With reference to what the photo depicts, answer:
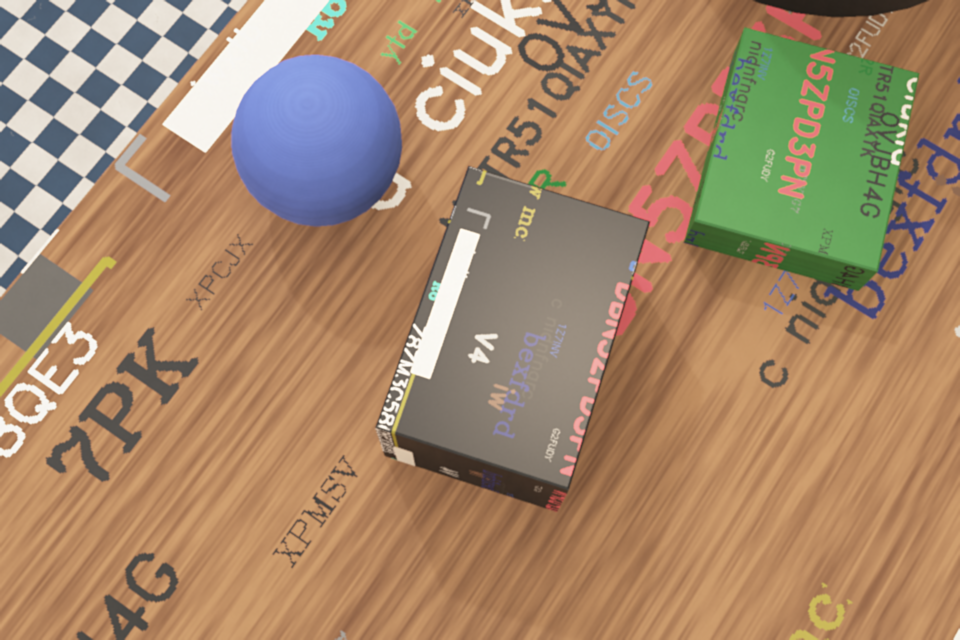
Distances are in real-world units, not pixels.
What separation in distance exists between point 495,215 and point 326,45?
0.446 ft

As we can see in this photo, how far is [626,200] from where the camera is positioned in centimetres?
51.8

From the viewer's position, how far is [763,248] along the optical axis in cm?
49.4

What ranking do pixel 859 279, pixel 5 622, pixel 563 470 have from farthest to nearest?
pixel 859 279 > pixel 5 622 > pixel 563 470

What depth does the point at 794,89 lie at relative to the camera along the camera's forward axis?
50.4cm

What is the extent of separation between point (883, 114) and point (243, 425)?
0.287 m

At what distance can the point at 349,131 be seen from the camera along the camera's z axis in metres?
0.458

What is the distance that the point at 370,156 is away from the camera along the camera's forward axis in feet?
1.524

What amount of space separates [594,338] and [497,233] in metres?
0.053

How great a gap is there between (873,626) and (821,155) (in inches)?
7.28

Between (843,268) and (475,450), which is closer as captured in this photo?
(475,450)

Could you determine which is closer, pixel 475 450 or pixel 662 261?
pixel 475 450

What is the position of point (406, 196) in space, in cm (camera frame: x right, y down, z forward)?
(-3.1, -5.2, 51.7)

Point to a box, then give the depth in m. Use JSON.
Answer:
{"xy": [803, 160], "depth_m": 0.495}

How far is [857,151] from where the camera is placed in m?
0.497

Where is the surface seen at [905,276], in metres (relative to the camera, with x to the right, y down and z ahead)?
(0.176, -0.018, 0.510)

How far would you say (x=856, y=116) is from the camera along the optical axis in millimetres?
501

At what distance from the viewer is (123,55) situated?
121.0cm
